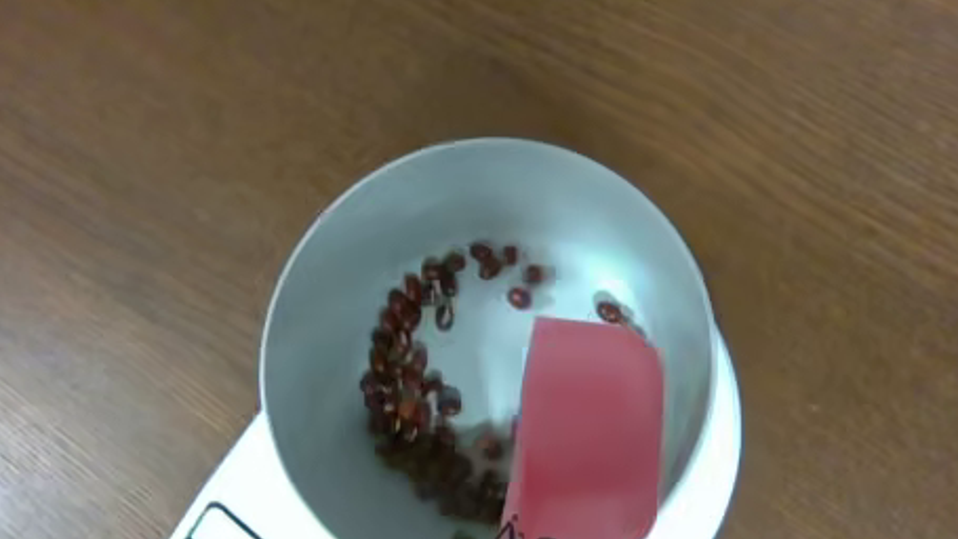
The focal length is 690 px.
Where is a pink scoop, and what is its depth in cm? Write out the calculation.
Location: (580, 502)
Edges: (517, 430), (659, 448)
Span in the image = sqrt((659 - 517)^2 + (448 - 430)^2) = 143 px
Physical span ≈ 2.4 cm
Distance = focal length * physical span / span in the image = 690 * 2.4 / 143 = 11.6 cm
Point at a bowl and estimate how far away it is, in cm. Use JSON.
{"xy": [506, 192], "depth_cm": 20.4}
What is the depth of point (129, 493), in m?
0.272
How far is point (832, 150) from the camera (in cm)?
26.6
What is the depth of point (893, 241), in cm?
25.6
